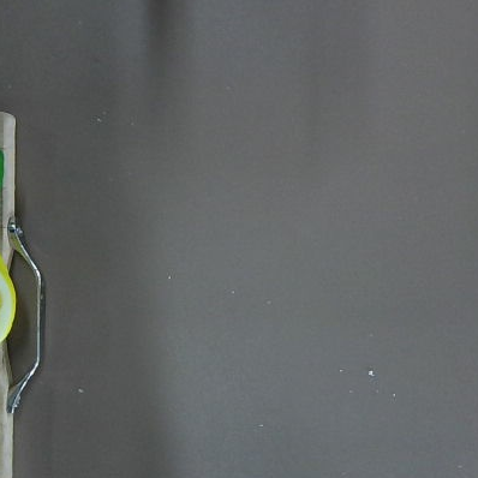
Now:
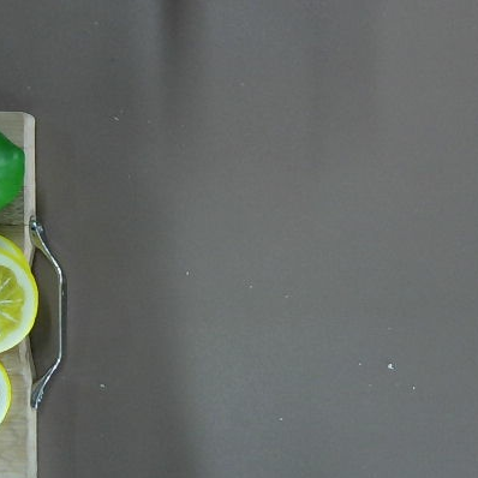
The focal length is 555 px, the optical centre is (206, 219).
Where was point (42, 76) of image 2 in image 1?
[23, 75]
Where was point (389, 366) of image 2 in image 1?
[370, 373]
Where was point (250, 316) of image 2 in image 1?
[231, 322]
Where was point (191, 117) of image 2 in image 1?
[175, 120]
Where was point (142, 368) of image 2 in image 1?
[121, 373]
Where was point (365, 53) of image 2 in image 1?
[351, 59]
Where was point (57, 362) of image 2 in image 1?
[34, 366]
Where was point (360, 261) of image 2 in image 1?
[343, 268]
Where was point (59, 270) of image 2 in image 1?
[38, 273]
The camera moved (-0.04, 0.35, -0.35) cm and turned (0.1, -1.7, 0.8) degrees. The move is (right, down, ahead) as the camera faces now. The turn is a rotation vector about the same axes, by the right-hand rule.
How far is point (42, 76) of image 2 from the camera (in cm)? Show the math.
Match in image 1: (23, 75)
Lens distortion: small
With the camera's turn undone = (23, 75) rotated by (-0.1, 1.7, -0.8) degrees = (39, 80)
Shift in y = 80 - 76 = 4 px, too small to triangulate
Depth by eye: about 33.0 cm
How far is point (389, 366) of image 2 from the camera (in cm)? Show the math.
Match in image 1: (370, 373)
Lens distortion: small
With the camera's turn undone = (370, 373) rotated by (-0.1, 1.7, -0.8) degrees = (390, 373)
Shift in y = 373 - 366 = 7 px, too small to triangulate
Depth by eye: about 33.9 cm
